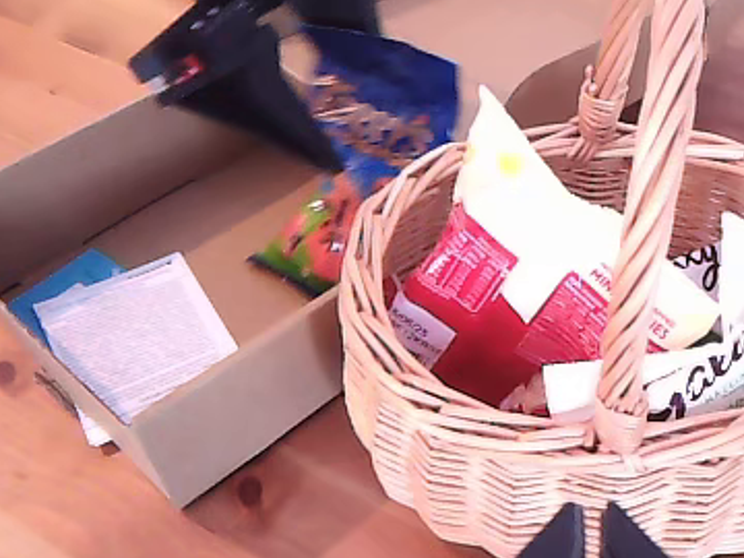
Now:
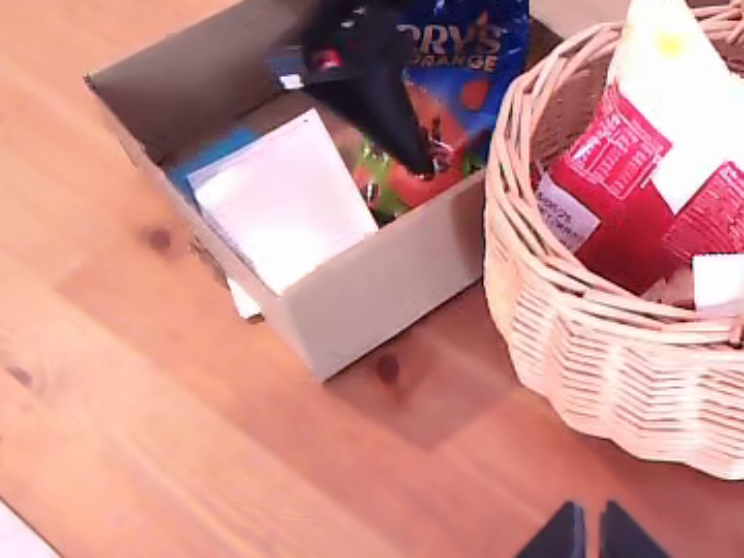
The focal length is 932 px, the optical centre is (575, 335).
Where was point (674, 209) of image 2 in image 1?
[526, 319]
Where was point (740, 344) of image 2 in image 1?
[594, 447]
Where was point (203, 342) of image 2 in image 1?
[51, 478]
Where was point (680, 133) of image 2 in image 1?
[525, 248]
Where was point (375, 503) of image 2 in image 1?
out of view
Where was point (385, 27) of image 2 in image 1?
moved
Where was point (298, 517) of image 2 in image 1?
out of view
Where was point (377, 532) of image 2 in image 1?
out of view
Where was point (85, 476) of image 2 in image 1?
out of view
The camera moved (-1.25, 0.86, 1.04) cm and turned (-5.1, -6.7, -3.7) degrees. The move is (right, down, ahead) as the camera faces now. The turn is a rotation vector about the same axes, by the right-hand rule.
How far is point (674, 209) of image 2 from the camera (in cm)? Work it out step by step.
Same point in image 1: (526, 319)
Lens distortion: small
Corrected for the turn = (526, 319) rotated by (5.1, 6.7, 3.7) degrees = (639, 236)
Parallax in x = 639 − 674 = -35 px
Pixels from centre = 639 − 575 = 64 px
Depth = (focal length × move right − pixels from centre × move ahead) / parallax = (932 × (-1.25) − 64 × 1.04) / (-35) = (-1165 − 66.56) / (-35) = -1231.56 / (-35) = 35.2 cm
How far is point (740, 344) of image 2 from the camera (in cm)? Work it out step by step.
Same point in image 1: (594, 447)
Lens distortion: small
Corrected for the turn = (594, 447) rotated by (5.1, 6.7, 3.7) degrees = (699, 369)
Parallax in x = 699 − 740 = -41 px
Pixels from centre = 699 − 575 = 124 px
Depth = (focal length × move right − pixels from centre × move ahead) / parallax = (932 × (-1.25) − 124 × 1.04) / (-41) = (-1165 − 128.96) / (-41) = -1293.96 / (-41) = 31.6 cm
